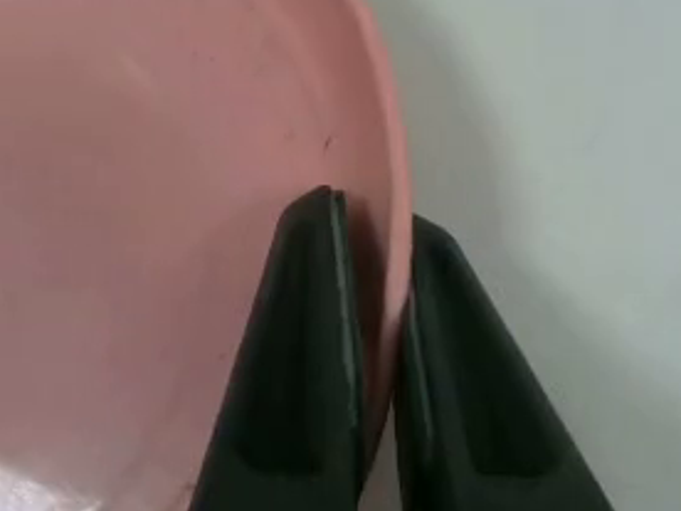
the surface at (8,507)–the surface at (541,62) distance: 12.7 centimeters.
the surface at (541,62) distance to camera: 16.3 centimeters.
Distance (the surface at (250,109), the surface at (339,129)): 1.9 centimeters.
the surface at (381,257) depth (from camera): 11.0 centimeters.
